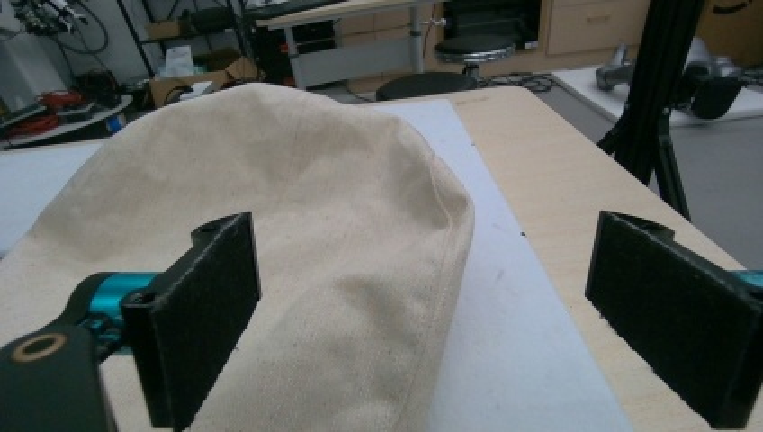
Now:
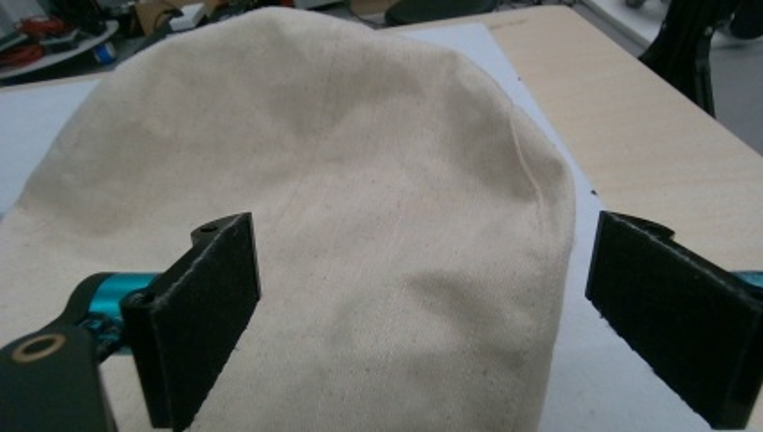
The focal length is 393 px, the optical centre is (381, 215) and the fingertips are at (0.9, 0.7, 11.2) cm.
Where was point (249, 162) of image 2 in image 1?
[227, 202]
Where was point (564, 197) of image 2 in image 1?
[464, 222]
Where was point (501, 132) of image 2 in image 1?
[424, 176]
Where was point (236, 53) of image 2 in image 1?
[223, 116]
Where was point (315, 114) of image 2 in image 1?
[284, 164]
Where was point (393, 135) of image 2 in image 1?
[346, 182]
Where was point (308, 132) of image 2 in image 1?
[277, 178]
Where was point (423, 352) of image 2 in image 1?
[342, 335]
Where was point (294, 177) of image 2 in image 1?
[263, 214]
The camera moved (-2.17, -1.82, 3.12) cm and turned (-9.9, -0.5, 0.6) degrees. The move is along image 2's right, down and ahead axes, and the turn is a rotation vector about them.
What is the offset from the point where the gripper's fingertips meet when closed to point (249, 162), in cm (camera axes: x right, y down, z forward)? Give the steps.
Match in image 1: (227, 202)
Lens distortion: small
With the camera's turn undone = (227, 202) rotated by (9.9, 0.5, -0.6) degrees = (227, 135)
Parallax in y = 135 - 162 = -27 px
Pixels from centre = 135 - 215 = -80 px
Depth = (focal length * move down - pixels from centre * move ahead) / parallax = (393 * (-1.82) - (-80) * 3.12) / (-27) = (-715.26 - (-249.6)) / (-27) = -465.66 / (-27) = 17.2 cm
Right of the camera = (x - centre x) * depth / focal length = (249 - 381) * 17.2 / 393 = -5.8 cm
Down from the camera = (y - centre y) * depth / focal length = (162 - 215) * 17.2 / 393 = -2.3 cm
Offset = (right, down, depth) - fingertips = (-5.8, -2.3, 17.2) - (0.9, 0.7, 11.2) = (-6.7, -3.0, 6.0) cm
Is that point where the fingertips would close? no
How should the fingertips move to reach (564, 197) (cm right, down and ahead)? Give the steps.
Match in image 1: (464, 222)
Lens distortion: small
With the camera's turn undone = (464, 222) rotated by (9.9, 0.5, -0.6) degrees = (468, 153)
Parallax in x = 468 - 564 = -96 px
Pixels from centre = 468 - 381 = 87 px
Depth = (focal length * move right - pixels from centre * move ahead) / parallax = (393 * (-2.17) - 87 * 3.12) / (-96) = (-852.81 - 271.44) / (-96) = -1124.25 / (-96) = 11.7 cm
Right of the camera = (x - centre x) * depth / focal length = (564 - 381) * 11.7 / 393 = 5.4 cm
Down from the camera = (y - centre y) * depth / focal length = (197 - 215) * 11.7 / 393 = -0.5 cm
Offset = (right, down, depth) - fingertips = (5.4, -0.5, 11.7) - (0.9, 0.7, 11.2) = (4.5, -1.2, 0.5) cm
Is that point where the fingertips would close? maybe
